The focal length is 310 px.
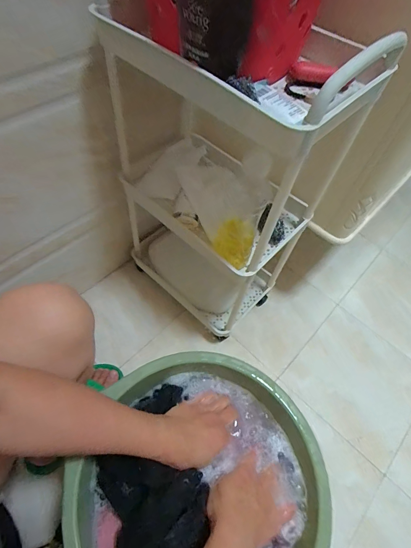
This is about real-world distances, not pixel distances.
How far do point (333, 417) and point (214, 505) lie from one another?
1.596 ft

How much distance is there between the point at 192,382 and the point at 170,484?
13.5cm

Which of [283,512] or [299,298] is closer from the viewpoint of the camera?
[283,512]

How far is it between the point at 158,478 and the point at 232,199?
0.41 metres

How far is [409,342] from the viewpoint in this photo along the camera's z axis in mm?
876

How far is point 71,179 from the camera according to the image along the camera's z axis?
1.963 ft

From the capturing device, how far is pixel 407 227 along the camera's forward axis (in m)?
1.07

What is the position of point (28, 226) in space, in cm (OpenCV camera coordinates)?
(-33.4, -8.9, 58.2)

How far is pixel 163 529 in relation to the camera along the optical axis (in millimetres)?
358

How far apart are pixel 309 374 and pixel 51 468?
62.4 centimetres

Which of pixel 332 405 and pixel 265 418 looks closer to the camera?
pixel 265 418

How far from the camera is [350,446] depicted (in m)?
0.73

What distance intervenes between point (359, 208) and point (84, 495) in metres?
0.63

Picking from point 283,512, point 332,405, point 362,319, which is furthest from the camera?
point 362,319

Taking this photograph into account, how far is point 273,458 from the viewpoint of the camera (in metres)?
0.44

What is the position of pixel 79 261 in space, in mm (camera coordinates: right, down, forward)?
(-310, -31, 759)

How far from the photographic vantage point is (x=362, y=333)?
86.9 centimetres

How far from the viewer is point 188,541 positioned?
357 mm

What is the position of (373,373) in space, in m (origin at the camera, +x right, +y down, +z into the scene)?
(0.433, 0.257, 0.816)

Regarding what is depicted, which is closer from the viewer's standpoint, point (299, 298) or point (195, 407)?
point (195, 407)

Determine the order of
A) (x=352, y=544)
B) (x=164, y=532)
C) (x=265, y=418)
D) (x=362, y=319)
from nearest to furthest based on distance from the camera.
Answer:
(x=164, y=532) < (x=265, y=418) < (x=352, y=544) < (x=362, y=319)

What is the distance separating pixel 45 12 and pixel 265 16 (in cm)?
31.1

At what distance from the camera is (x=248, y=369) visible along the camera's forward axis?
469mm
